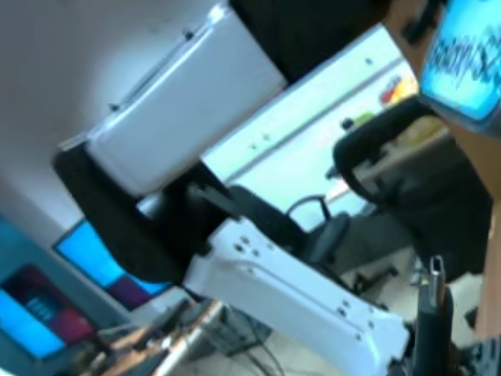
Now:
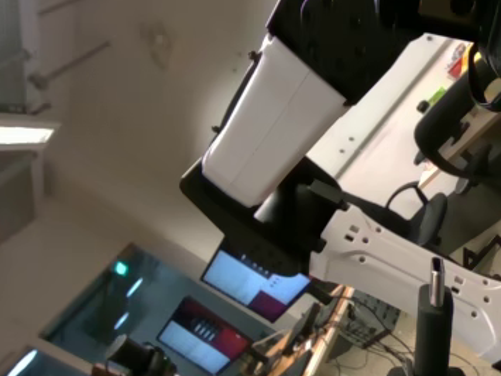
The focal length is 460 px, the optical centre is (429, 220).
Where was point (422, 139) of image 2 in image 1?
[340, 155]
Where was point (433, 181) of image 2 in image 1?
[341, 199]
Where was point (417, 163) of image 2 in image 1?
[328, 177]
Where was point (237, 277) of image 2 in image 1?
[99, 254]
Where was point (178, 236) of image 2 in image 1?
[36, 195]
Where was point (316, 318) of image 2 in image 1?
[183, 315]
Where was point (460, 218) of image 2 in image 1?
[359, 241]
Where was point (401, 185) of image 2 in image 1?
[307, 196]
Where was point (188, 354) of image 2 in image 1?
[11, 330]
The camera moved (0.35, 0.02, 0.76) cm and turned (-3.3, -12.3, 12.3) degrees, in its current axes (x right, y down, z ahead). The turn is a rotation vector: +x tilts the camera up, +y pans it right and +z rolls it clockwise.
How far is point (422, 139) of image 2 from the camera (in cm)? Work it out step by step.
In image 1: (340, 155)
Lens distortion: small
Corrected for the turn = (340, 155) rotated by (3.3, 12.3, -12.3) degrees = (424, 139)
Parallax in x = 424 − 422 = 2 px, too small to triangulate
Estimated depth ≈ 139.0 cm
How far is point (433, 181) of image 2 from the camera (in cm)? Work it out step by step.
In image 1: (341, 199)
Lens distortion: small
Corrected for the turn = (341, 199) rotated by (3.3, 12.3, -12.3) degrees = (435, 182)
Parallax in x = 435 − 433 = 2 px, too small to triangulate
Estimated depth ≈ 297.1 cm
